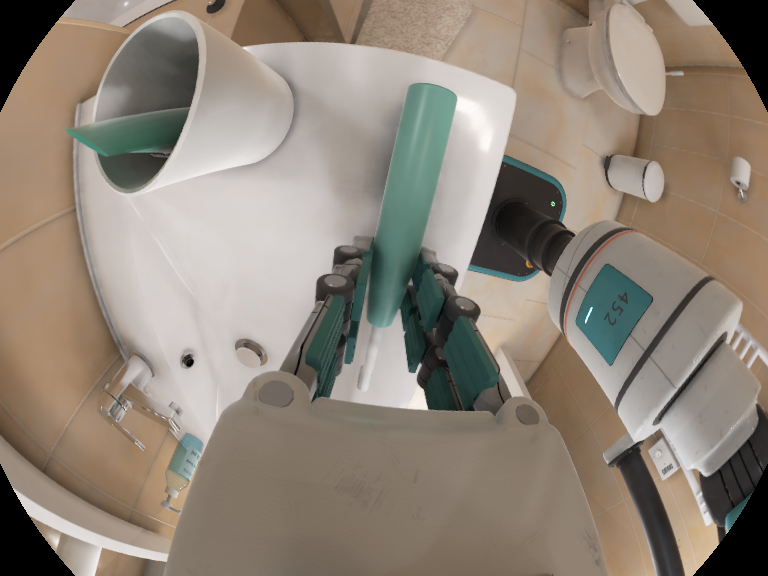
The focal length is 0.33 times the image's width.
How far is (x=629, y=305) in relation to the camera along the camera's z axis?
0.244 meters

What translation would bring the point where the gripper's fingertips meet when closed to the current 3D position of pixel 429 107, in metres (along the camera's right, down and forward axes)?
(0.019, -0.087, -0.051)

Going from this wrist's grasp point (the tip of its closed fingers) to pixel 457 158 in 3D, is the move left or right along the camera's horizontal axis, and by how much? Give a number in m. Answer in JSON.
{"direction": "right", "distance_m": 0.046}

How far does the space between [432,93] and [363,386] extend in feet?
0.663

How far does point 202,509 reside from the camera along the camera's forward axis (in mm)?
21

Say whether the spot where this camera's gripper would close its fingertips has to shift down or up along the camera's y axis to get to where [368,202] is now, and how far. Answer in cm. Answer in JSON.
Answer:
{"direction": "up", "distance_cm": 6.1}

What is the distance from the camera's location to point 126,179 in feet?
0.209

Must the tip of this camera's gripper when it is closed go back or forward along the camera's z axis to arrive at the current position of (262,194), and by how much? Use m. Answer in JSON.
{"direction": "forward", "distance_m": 0.021}

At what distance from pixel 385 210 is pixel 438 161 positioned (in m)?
0.038

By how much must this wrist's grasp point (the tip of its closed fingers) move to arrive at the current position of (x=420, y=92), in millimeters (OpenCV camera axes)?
(15, -95, -53)

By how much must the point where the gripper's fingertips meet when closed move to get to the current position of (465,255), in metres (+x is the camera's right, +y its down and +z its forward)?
(0.059, -0.026, 0.035)

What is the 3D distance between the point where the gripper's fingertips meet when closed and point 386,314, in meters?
0.016

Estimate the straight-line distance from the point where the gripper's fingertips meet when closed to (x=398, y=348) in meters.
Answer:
0.097

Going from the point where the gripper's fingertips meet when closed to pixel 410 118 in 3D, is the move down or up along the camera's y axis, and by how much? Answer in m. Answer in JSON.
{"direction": "up", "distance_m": 0.083}

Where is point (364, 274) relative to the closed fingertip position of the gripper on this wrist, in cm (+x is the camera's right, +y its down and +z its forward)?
(-1.1, -0.7, -4.2)

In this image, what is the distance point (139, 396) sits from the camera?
20.6 centimetres

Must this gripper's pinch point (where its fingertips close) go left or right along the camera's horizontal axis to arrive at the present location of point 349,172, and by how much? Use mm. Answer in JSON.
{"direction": "left", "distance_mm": 25}

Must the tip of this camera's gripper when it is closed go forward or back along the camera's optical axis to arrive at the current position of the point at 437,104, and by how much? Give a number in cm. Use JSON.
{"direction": "back", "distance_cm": 5.1}

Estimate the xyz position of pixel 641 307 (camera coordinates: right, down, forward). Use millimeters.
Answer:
(357, 27, 223)

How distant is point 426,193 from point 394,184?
1.7 centimetres
